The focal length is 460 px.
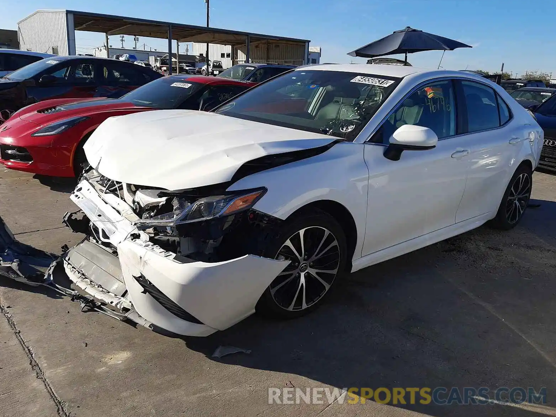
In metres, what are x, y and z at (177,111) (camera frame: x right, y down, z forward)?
(-0.85, -0.82, 3.91)

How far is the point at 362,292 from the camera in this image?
3.47 metres

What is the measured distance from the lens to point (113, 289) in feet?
8.94

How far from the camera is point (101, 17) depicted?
20010 millimetres

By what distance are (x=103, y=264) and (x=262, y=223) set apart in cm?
113

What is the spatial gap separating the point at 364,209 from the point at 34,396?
213 cm

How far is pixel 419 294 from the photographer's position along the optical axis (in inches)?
140

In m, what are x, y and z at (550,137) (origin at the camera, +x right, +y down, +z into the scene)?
(4.93, -1.29, 8.37)

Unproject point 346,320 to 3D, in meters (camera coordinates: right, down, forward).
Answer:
(0.46, 0.74, 3.08)

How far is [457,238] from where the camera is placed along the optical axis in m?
4.82

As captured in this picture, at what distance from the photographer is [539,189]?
7.41m

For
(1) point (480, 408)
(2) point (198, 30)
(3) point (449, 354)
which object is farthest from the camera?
(2) point (198, 30)

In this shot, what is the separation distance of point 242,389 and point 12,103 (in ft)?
24.2

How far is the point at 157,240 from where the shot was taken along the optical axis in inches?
97.4

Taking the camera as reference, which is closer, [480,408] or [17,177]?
[480,408]

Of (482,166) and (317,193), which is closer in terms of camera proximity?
(317,193)

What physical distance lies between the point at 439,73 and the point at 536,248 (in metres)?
2.18

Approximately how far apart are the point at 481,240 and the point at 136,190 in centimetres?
362

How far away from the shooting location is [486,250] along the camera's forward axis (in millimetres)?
4565

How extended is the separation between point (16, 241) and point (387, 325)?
9.05 ft

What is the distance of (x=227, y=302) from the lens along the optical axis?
2433 mm

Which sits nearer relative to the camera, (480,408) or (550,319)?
(480,408)

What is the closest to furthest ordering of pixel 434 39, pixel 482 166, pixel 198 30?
pixel 482 166 → pixel 434 39 → pixel 198 30
